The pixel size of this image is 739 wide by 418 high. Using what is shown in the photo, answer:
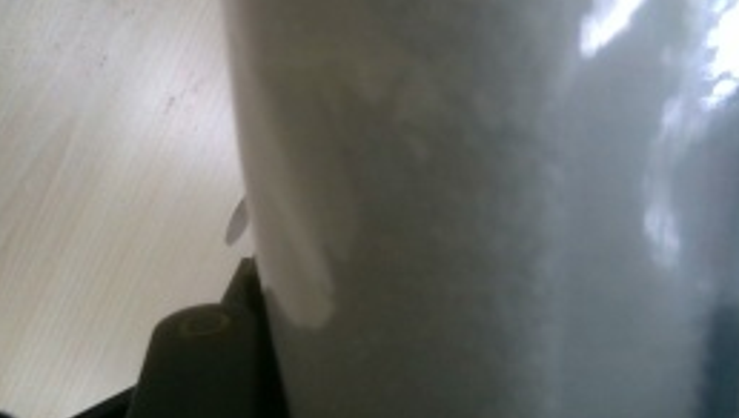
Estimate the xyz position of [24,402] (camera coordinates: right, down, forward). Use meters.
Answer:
(-0.170, 0.095, 0.318)

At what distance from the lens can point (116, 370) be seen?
1.354 feet

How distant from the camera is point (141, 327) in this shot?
422 millimetres

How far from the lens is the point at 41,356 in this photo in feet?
1.030

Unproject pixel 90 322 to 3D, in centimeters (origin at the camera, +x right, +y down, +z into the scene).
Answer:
(-15.2, 6.1, 34.8)

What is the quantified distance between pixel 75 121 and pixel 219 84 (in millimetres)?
126

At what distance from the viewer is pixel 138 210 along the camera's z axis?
1.138 feet

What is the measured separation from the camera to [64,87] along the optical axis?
0.794ft

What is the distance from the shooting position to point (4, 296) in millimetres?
265

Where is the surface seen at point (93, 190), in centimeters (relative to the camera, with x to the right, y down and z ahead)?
(-12.8, -0.9, 29.2)

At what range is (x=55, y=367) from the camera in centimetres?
33.3

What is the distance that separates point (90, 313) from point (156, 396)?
0.307 meters

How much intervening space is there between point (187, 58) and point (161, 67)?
23mm

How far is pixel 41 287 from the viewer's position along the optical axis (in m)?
0.287

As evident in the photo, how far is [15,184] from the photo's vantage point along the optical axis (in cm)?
24.0

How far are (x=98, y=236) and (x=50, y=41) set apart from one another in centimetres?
12.0

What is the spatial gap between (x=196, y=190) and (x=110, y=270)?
0.275 ft
